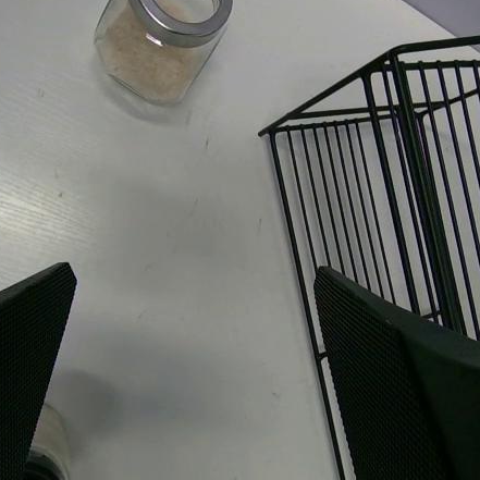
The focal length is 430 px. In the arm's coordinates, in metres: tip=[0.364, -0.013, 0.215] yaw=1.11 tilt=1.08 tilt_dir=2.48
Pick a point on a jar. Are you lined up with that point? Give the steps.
Jar: pixel (162, 22)
Going straight down, the gripper lands at: (111, 280)
Gap right in the image ~ 0.008 m
Gap up in the image ~ 0.157 m
Image right, in the arm's axes = (cos(yaw), sin(yaw)) = (cos(1.11), sin(1.11)) = (0.445, 0.896)
Image up, in the arm's axes = (-sin(yaw), cos(yaw)) = (-0.896, 0.445)
Move = gap right * image right + gap up * image up = 0.008 * (0.445, 0.896) + 0.157 * (-0.896, 0.445) = (-0.137, 0.077) m
Goal = tip + move = (0.364, -0.013) + (-0.137, 0.077) = (0.227, 0.064) m
Length of the move = sqrt((-0.137)**2 + 0.077**2) = 0.157 m
Lined up (within 0.02 m)? 0.157 >= 0.02, so no
